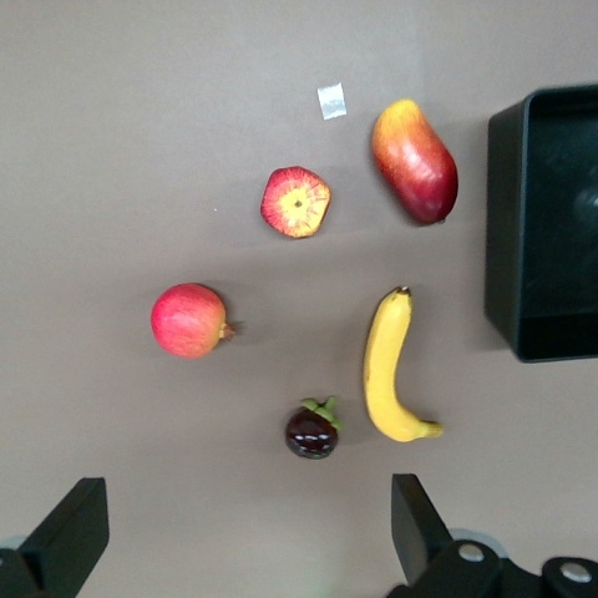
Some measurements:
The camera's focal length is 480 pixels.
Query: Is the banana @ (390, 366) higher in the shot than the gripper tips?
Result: Yep.
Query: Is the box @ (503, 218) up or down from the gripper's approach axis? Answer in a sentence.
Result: To aim directly at the box @ (503, 218), the end effector must shift, in its own frame, up.
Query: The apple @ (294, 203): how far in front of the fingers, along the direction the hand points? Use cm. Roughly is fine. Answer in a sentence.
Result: Along the tool axis, the apple @ (294, 203) sits beyond the tool tip by 30cm.
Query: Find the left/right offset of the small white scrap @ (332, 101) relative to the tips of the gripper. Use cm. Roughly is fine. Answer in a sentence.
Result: The lateral offset of the small white scrap @ (332, 101) from the gripper fingertips is 6cm to the right.
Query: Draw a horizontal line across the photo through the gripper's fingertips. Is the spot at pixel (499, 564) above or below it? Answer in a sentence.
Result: In the photo, the spot at pixel (499, 564) is below the gripper's fingertips.
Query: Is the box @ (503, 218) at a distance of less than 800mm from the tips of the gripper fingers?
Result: Yep
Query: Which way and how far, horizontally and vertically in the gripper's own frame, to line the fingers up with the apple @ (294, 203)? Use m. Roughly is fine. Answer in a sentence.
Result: To line the gripper up with the apple @ (294, 203) in its own frame, it should move 0.02m to the right and 0.13m up.
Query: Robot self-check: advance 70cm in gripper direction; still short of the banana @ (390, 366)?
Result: Nope
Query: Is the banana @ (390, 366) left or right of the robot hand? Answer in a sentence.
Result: The banana @ (390, 366) lies to the gripper's right.
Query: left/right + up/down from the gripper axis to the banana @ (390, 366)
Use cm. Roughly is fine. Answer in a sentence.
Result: To line the gripper up with the banana @ (390, 366) in its own frame, it should move 13cm to the right and 4cm down.
